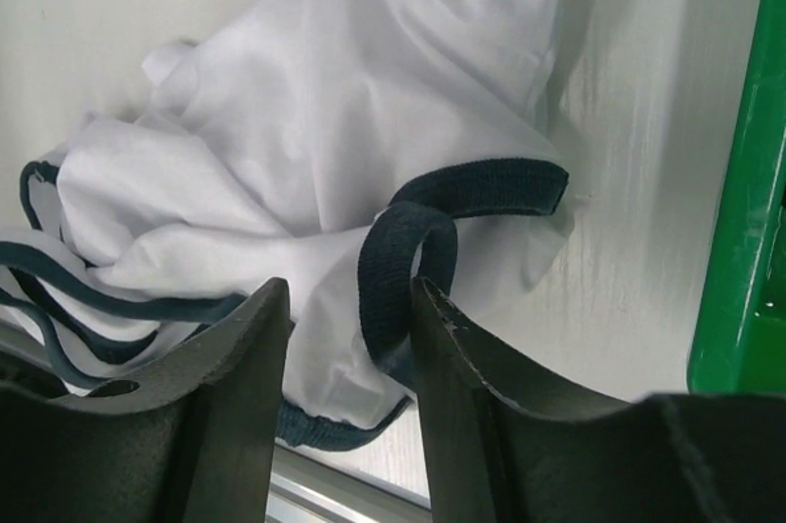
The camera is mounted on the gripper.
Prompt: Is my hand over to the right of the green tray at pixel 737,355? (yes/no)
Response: no

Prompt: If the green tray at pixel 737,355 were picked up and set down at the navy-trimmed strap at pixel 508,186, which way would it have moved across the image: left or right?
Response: left

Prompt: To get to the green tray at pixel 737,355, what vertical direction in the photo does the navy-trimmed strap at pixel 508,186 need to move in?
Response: down

